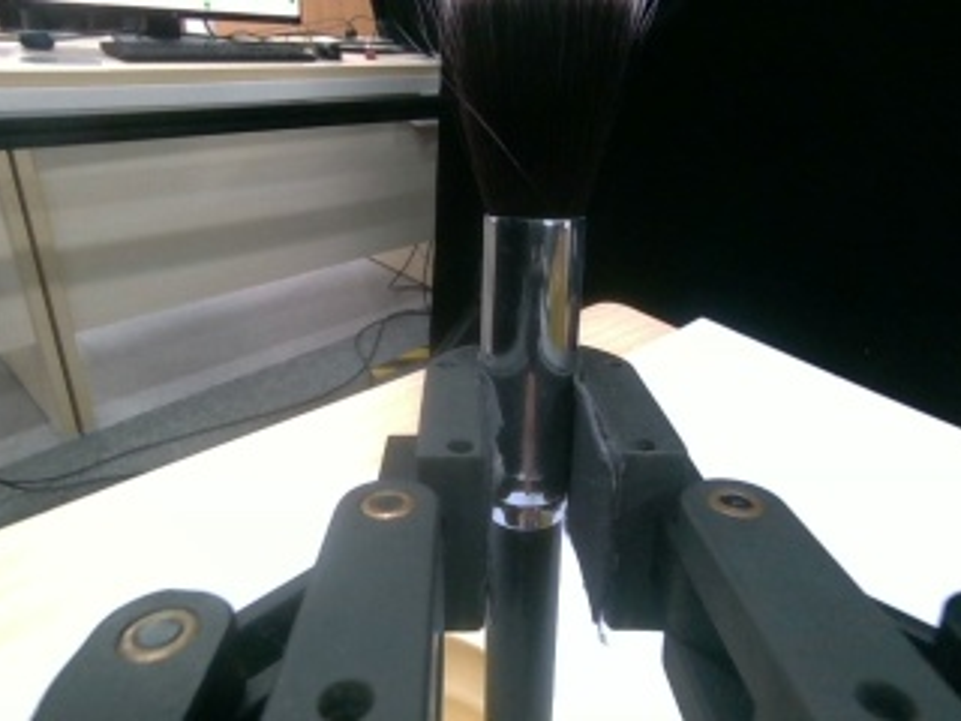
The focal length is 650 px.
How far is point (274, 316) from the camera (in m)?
1.810
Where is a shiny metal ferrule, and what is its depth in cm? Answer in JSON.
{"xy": [530, 292], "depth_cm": 8.8}
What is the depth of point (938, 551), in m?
0.369
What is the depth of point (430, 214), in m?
1.899
